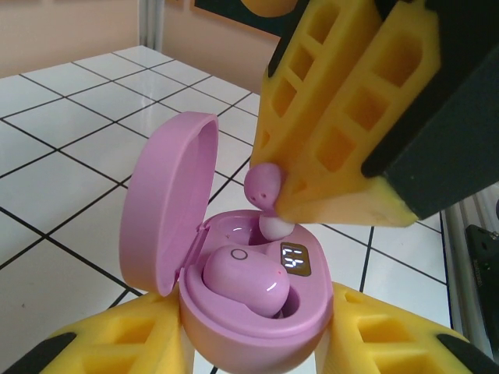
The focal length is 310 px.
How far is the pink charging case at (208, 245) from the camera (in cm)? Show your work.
Actual size ≈ 5.6 cm
Endpoints: (138, 159), (303, 360)
Size in the image = √((303 - 138)² + (360 - 159)²) = 260 px
Distance = focal length × actual size / size in the image = 310 × 5.6 / 260 = 6.7 cm
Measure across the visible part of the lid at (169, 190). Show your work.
Actual size ≈ 4.2 cm
Endpoints: (142, 288), (191, 112)
Size in the image = √((191 - 142)² + (288 - 112)²) = 183 px
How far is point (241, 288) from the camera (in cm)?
6.9
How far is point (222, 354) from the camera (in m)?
0.07
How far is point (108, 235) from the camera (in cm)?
31.0
